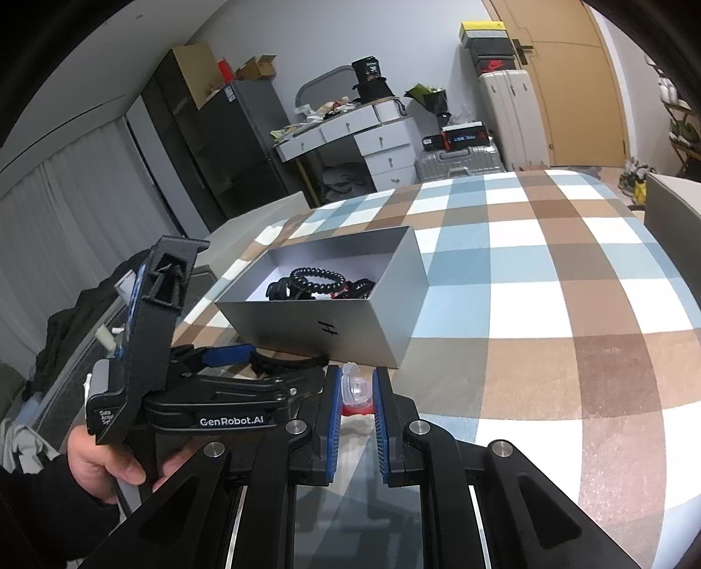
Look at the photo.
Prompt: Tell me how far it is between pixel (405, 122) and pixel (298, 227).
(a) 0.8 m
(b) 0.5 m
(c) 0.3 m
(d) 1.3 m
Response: (d)

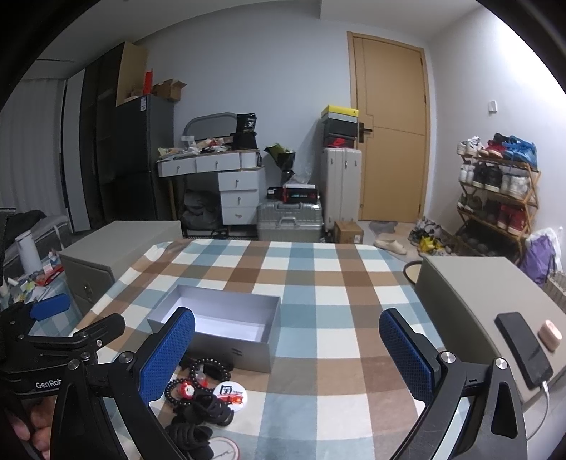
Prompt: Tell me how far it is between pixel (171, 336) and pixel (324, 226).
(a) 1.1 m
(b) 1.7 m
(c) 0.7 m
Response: (b)

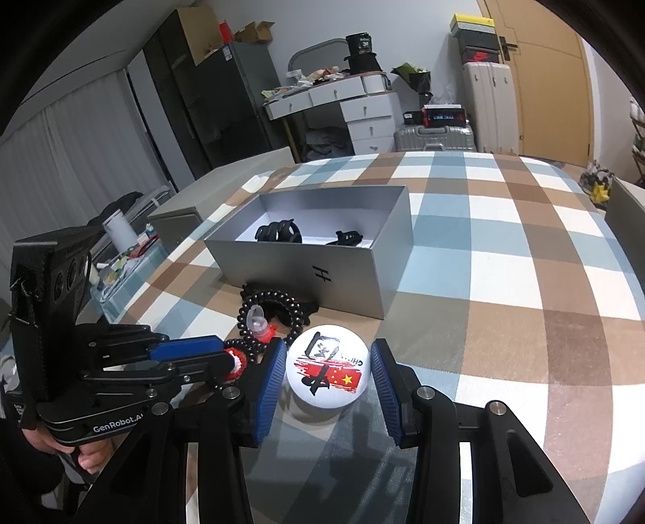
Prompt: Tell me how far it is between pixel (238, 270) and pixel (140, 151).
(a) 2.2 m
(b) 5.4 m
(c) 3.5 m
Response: (c)

